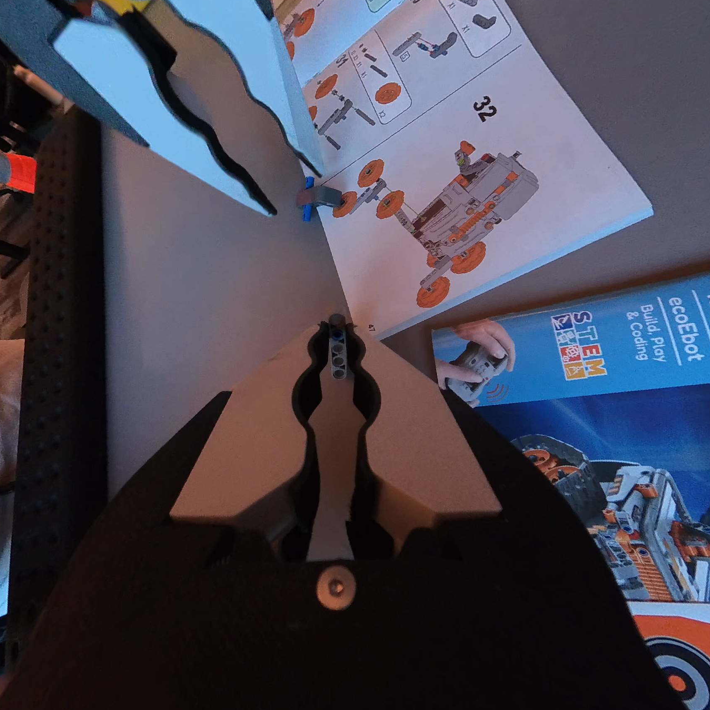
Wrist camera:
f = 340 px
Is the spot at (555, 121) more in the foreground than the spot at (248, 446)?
No
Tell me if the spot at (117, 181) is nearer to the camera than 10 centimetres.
No
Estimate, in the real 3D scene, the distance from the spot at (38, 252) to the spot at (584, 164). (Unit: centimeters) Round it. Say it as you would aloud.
Forty-four centimetres
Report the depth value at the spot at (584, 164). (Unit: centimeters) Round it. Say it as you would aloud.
Fourteen centimetres
